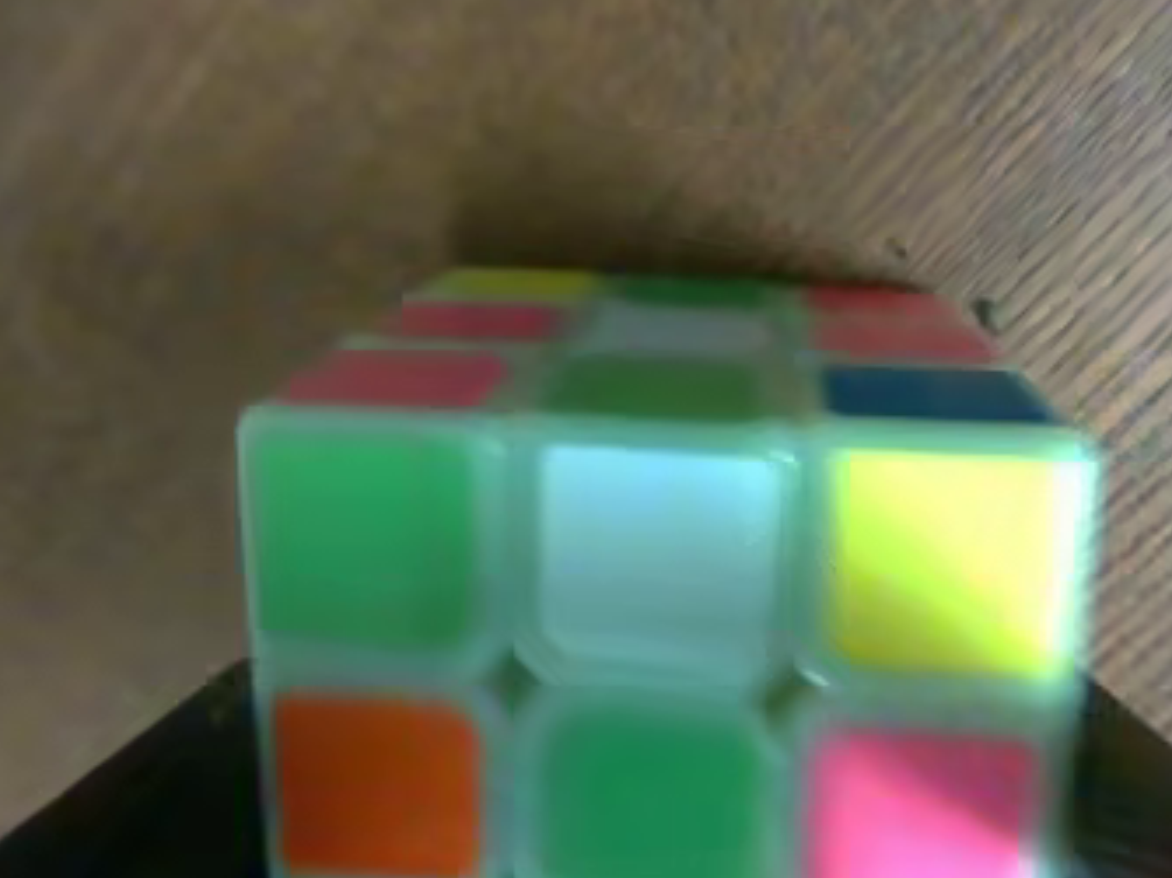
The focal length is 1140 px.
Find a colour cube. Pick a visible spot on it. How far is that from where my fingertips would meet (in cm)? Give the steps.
Where the fingertips would meet: pixel (613, 720), depth ≈ 9.5 cm
Colour cube: pixel (669, 519), depth ≈ 7.4 cm
Forward = object depth - fingertip depth = 7.4 - 9.5 = -2.1 cm
Right of the fingertips ≈ 0.4 cm
Down from the fingertips ≈ -2.1 cm
Straight-line distance = √(forward² + right² + down²) = √((-2.1)² + 0.4² + (-2.1)²) = 3.0 cm
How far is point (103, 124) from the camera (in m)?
0.131
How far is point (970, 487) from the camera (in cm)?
7.2
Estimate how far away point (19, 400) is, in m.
0.139
